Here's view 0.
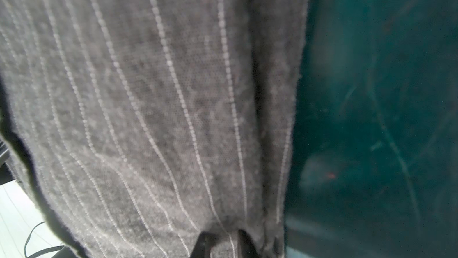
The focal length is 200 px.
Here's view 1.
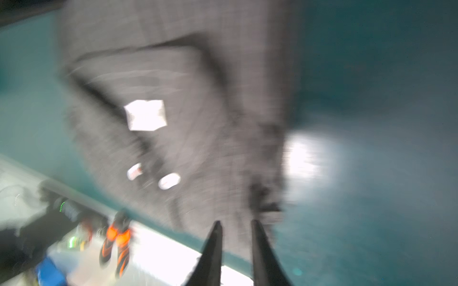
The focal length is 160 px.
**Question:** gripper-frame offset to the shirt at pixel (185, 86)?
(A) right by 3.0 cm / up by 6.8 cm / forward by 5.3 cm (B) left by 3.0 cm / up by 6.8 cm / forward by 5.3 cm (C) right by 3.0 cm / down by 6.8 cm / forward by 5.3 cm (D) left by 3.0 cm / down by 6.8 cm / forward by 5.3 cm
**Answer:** (B)

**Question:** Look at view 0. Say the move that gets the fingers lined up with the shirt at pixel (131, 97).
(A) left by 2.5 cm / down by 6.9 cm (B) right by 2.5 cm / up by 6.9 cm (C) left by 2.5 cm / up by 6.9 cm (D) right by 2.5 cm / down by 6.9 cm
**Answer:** (C)

